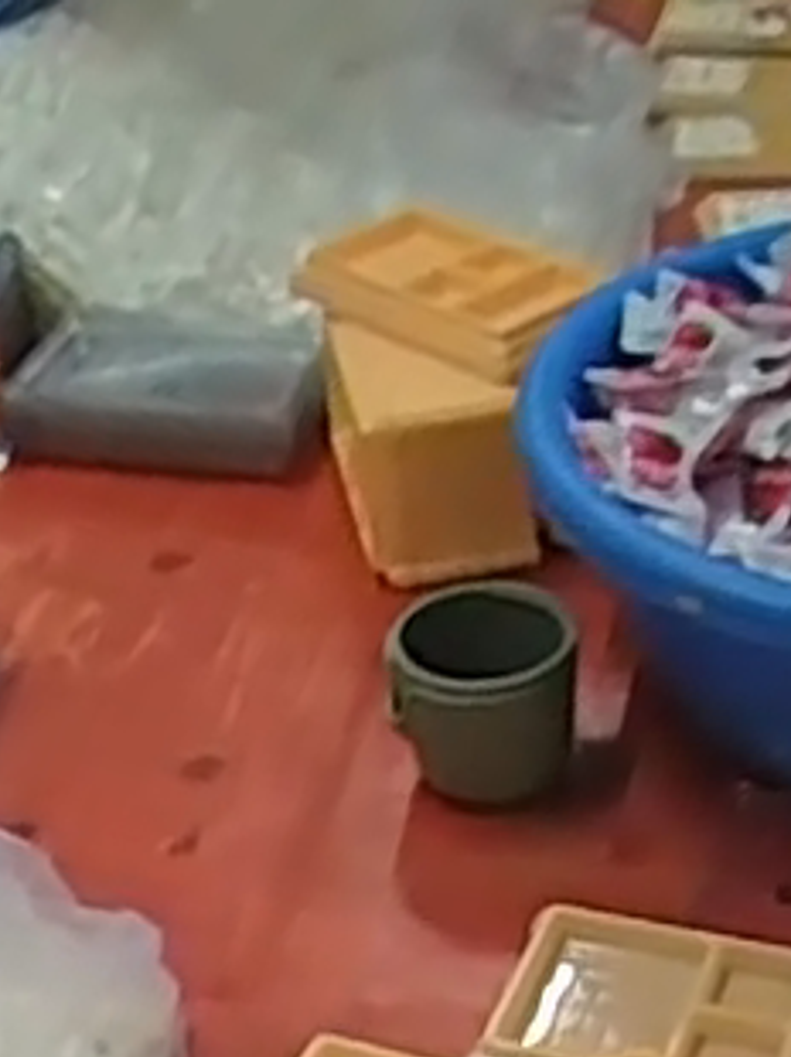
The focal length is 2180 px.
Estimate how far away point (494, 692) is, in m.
0.773
